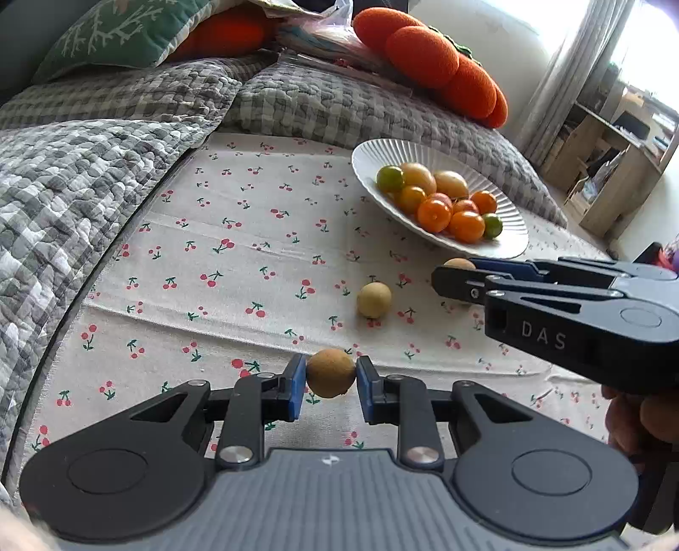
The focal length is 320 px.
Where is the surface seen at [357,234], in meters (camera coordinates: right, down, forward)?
(0.026, -0.052, 0.289)

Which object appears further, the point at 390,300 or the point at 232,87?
the point at 232,87

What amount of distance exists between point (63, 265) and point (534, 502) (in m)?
0.26

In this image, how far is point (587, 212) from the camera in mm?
1441

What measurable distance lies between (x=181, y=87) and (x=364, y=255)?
320 mm

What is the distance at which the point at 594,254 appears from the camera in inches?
17.86

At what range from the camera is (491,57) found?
1.57 meters

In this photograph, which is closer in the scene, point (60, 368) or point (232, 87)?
point (60, 368)

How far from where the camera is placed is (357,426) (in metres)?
0.18

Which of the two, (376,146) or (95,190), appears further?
(376,146)

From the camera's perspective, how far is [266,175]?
12.55 inches

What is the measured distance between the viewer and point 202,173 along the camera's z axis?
0.30m

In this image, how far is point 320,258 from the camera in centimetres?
25.8

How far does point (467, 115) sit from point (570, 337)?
54.9cm

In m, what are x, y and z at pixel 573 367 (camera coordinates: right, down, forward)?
(0.081, 0.026, 0.079)

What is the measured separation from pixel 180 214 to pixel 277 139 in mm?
184

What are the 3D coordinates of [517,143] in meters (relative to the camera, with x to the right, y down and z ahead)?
(1.391, -1.080, 1.845)

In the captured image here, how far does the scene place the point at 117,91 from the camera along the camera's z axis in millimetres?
301

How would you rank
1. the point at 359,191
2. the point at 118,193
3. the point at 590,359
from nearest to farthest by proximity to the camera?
the point at 590,359 < the point at 118,193 < the point at 359,191

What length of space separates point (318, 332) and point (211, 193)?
176 millimetres

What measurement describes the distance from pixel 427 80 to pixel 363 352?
18.66 inches

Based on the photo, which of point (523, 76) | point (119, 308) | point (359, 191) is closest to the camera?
point (119, 308)

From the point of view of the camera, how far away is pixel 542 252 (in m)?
0.38
